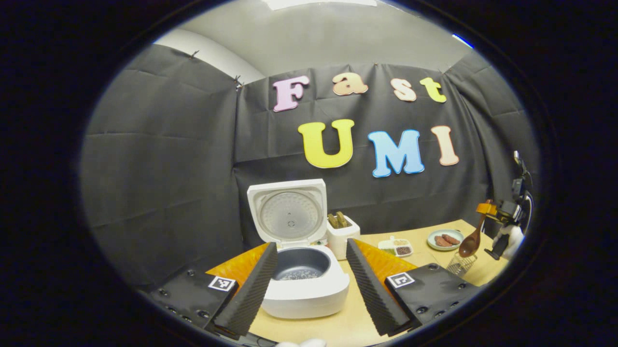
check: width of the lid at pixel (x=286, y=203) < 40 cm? Yes.
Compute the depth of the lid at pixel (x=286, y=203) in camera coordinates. Roughly 493 mm.
